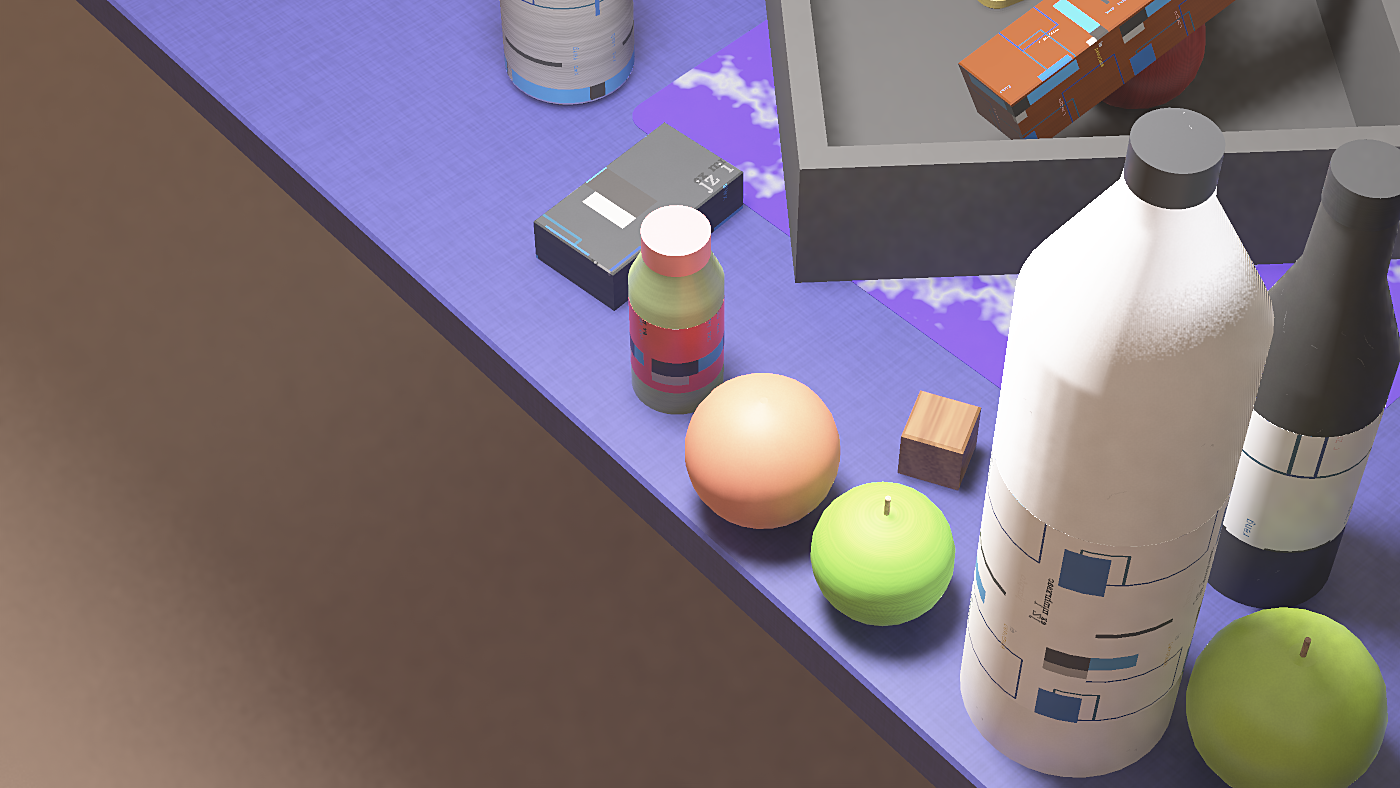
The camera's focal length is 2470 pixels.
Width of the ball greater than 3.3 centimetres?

yes

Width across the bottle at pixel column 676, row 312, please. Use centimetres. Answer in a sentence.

Measured across, the bottle at pixel column 676, row 312 comes to 4.1 centimetres.

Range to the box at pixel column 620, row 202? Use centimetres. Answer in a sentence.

From the viewpoint of this photo, the box at pixel column 620, row 202 is 116.4 centimetres away.

